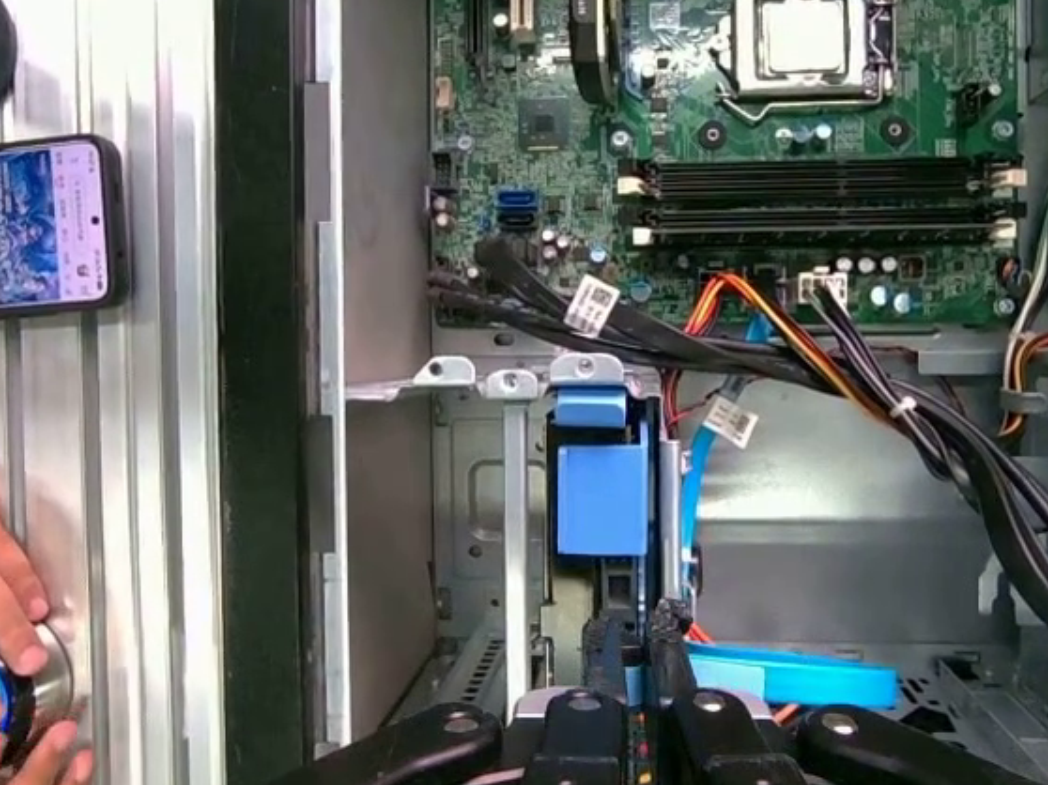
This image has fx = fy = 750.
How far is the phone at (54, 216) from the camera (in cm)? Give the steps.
Real span ~ 8.0 cm
Endpoints: (52, 137), (58, 311)
Span in pixels = sqrt((58 - 52)**2 + (311 - 137)**2) = 174 px
Depth = focal length * real span / span in pixels = 750 * 8.0 / 174 = 34.5 cm
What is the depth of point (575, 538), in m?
0.18
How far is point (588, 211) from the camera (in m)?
0.31
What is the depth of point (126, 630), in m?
0.35
